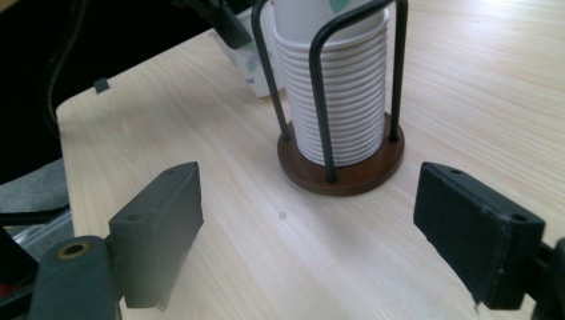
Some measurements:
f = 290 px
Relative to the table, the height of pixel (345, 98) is 73 millimeters.
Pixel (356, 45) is 105 millimeters above the table.
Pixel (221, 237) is 0 millimeters above the table.
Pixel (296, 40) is 112 millimeters above the table.
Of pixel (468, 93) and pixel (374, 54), pixel (374, 54) is higher.
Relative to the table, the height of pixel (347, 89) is 79 millimeters.
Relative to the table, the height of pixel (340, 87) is 82 millimeters.
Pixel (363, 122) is 49 millimeters above the table.
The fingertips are 98 millimeters off the table.
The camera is 186 millimeters above the table.
